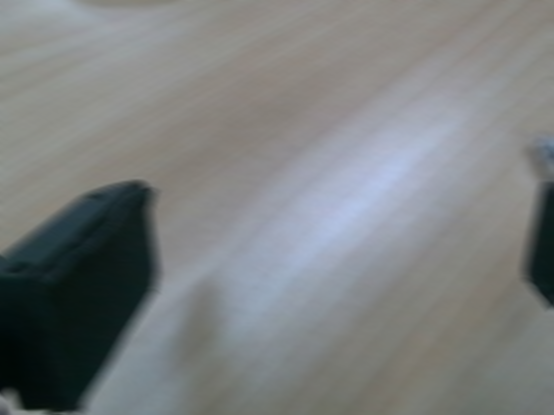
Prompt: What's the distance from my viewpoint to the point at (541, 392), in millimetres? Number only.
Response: 107

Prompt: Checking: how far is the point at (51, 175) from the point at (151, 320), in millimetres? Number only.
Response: 61

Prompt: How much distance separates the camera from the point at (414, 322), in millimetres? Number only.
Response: 117

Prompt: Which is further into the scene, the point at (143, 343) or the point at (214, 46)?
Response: point at (214, 46)

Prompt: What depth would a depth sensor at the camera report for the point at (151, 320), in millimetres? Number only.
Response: 122

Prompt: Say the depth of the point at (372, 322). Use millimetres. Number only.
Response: 118

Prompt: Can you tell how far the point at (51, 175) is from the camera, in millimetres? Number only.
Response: 144

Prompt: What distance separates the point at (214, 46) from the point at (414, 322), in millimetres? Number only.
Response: 123

